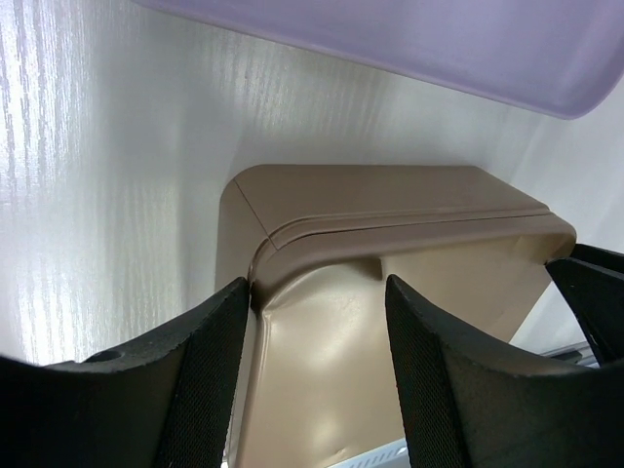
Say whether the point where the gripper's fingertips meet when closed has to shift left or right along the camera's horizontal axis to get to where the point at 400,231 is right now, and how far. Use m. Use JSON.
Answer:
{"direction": "right", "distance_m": 0.035}

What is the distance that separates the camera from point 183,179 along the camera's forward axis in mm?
172

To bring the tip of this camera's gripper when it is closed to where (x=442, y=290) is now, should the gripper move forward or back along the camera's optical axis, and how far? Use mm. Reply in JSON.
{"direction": "forward", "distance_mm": 28}

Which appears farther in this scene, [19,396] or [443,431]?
[443,431]

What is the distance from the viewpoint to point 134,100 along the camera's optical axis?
14.7 cm

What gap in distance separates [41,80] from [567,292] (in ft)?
0.829

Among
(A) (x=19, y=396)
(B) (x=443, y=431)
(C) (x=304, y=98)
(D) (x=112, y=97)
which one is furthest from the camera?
(C) (x=304, y=98)

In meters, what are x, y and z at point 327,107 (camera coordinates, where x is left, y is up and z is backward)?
(-0.005, 0.062, -0.183)

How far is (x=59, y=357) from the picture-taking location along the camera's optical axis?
194 mm

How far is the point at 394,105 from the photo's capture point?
0.198 metres

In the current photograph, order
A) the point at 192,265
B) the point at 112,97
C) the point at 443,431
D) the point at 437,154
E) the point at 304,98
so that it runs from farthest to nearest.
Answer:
1. the point at 437,154
2. the point at 192,265
3. the point at 304,98
4. the point at 112,97
5. the point at 443,431

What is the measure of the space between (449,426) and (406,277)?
0.295 feet

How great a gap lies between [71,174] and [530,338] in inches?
19.26

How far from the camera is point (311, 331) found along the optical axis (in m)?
0.153

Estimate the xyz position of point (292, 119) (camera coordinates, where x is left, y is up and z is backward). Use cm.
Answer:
(1.2, 5.5, -17.8)

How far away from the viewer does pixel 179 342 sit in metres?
0.084

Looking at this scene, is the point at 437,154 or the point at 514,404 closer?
the point at 514,404

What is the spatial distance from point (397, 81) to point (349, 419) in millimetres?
185

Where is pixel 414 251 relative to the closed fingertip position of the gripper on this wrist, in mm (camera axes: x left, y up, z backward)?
(-40, 13, -3)

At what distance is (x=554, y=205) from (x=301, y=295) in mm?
273

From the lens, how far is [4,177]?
14.2 cm

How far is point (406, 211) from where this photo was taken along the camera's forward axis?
16.9 cm

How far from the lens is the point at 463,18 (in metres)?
0.186

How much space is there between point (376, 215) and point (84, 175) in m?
0.121

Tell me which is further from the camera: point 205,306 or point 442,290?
point 442,290

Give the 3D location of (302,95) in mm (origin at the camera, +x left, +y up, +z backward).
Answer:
(7, 65, -174)

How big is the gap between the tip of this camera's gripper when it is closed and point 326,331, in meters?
0.023
